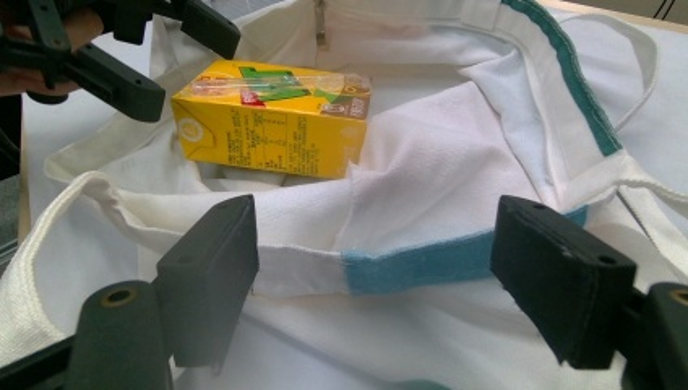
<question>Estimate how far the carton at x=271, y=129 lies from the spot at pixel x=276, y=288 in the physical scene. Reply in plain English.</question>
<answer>About 8.7 cm, straight-line.</answer>
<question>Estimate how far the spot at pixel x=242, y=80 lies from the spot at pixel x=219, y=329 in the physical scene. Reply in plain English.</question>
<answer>About 17.1 cm, straight-line.</answer>
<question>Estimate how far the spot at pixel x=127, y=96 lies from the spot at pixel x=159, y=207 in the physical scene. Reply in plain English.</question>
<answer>About 5.8 cm, straight-line.</answer>
